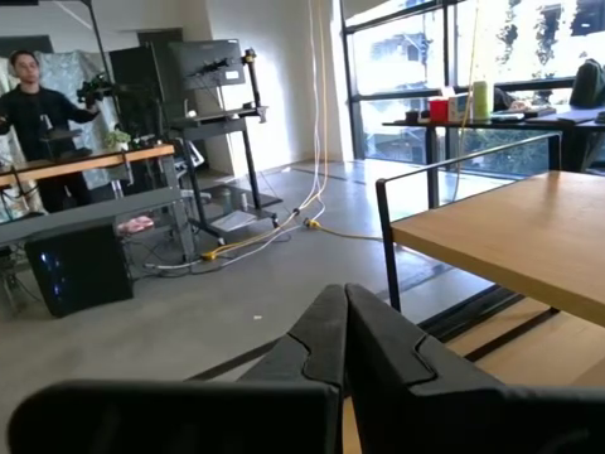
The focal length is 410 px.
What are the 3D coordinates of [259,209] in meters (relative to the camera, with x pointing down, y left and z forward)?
(-0.140, 0.360, 3.393)

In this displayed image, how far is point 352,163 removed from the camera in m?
4.79

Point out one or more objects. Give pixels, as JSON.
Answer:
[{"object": "person", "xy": [28, 101]}]

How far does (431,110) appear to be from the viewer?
2715mm

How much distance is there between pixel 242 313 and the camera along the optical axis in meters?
2.13

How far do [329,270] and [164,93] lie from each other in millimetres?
1678

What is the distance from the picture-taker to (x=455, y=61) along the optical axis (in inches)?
142.39

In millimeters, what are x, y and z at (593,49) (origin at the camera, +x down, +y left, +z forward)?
(-1271, -2084, 2885)

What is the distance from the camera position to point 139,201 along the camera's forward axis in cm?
265.4

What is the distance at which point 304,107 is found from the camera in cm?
475.8

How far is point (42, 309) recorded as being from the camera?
2.54 meters

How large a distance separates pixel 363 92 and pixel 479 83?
7.208 ft

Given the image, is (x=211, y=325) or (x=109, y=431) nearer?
(x=109, y=431)

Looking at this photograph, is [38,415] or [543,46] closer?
[38,415]

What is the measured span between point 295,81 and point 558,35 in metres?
2.58

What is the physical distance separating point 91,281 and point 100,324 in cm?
30.9

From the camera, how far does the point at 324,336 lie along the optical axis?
0.07 m

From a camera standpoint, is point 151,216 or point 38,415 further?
point 151,216
